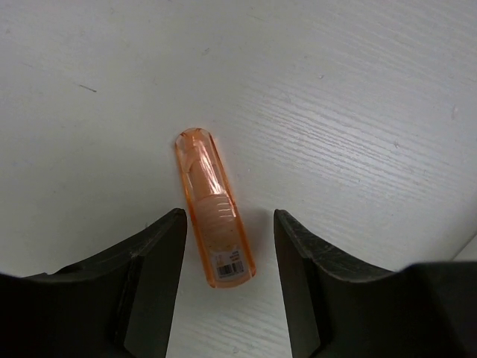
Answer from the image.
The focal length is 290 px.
What would the tube measure tip to tip, in inches?
3.3
how wide the tube is, in inches?
1.0
distance from camera to the tube, in inches?
5.8
